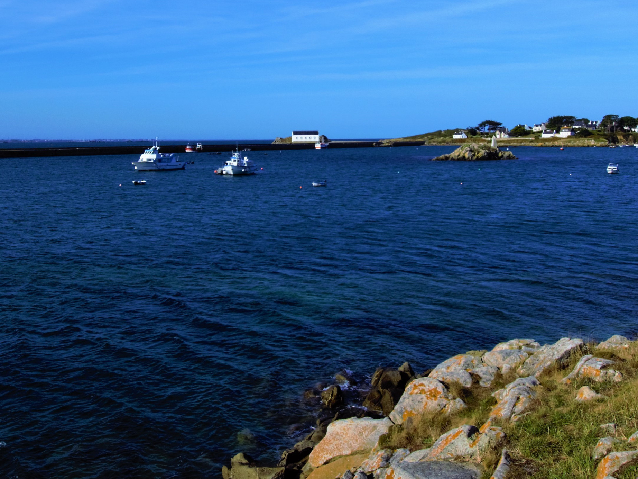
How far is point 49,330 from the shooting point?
25.2 metres

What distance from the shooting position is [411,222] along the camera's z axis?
53727mm

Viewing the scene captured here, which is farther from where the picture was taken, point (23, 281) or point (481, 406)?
point (23, 281)

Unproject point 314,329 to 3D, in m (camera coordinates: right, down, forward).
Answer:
(-0.21, 2.81, 26.17)

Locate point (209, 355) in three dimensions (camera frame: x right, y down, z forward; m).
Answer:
(-3.25, 3.24, 23.18)

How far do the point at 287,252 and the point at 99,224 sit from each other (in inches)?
696

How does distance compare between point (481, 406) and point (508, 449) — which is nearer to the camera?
point (508, 449)

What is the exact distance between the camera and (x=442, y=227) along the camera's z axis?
166ft

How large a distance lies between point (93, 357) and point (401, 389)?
883 cm

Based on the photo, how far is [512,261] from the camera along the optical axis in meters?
37.3

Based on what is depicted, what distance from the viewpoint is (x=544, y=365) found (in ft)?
51.8

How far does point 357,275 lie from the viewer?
34578 millimetres

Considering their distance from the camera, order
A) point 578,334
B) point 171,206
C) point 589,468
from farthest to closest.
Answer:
point 171,206 > point 578,334 > point 589,468

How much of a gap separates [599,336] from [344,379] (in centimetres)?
844

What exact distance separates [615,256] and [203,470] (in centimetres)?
2775

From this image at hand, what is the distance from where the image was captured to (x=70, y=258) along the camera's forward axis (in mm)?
38209

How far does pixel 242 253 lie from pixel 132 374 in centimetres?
1921

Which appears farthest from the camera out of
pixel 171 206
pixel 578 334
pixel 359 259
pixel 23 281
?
pixel 171 206

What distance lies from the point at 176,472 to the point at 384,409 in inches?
206

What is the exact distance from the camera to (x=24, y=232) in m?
47.9

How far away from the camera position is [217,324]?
26.4m

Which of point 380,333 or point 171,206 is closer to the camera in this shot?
point 380,333

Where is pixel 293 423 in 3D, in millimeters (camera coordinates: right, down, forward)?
(-644, 4157, 18891)
